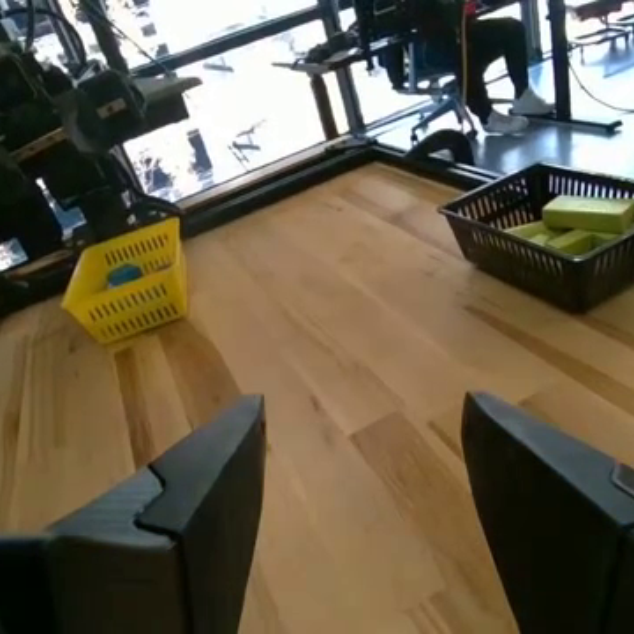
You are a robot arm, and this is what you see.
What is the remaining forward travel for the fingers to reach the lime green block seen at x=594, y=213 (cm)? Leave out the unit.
32.4
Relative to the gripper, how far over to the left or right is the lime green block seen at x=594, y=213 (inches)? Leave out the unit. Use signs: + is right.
+7.5
